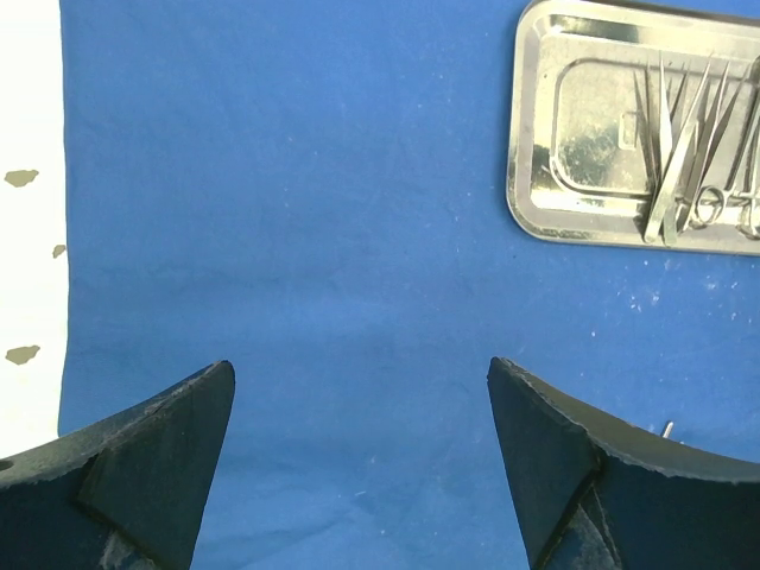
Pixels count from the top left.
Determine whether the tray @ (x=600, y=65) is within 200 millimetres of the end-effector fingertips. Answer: no
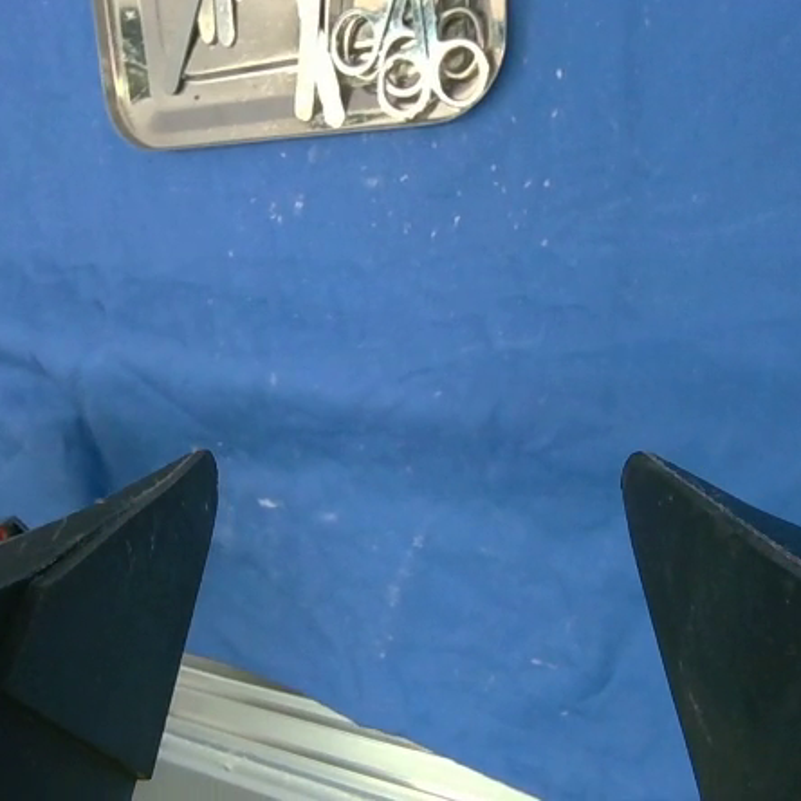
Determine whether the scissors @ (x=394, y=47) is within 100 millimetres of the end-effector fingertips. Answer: no
